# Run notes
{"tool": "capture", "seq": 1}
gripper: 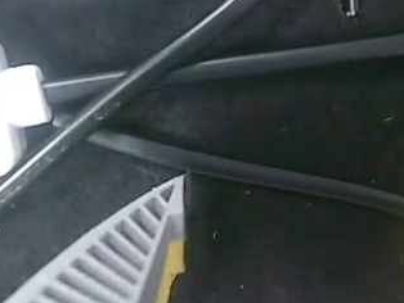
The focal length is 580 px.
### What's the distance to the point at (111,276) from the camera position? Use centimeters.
9.8

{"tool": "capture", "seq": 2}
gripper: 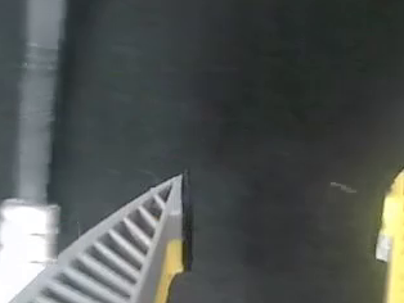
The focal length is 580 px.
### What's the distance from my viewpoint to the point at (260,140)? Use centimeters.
13.5

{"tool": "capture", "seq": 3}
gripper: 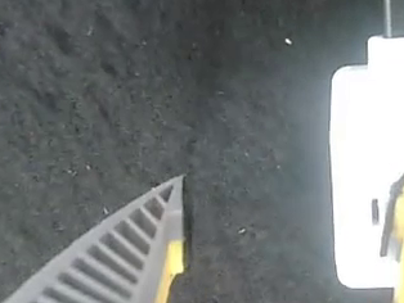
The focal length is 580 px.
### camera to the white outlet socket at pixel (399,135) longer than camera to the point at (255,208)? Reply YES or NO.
NO.

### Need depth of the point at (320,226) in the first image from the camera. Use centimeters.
13.5

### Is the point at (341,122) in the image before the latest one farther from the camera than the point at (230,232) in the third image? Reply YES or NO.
NO.

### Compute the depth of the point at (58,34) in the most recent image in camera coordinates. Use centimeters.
14.2

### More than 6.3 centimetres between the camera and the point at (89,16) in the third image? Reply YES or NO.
YES.

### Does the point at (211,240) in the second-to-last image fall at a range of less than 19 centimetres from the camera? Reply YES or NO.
YES.

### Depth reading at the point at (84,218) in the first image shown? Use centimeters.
13.5

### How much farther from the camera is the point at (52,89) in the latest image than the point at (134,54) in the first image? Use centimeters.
2.0

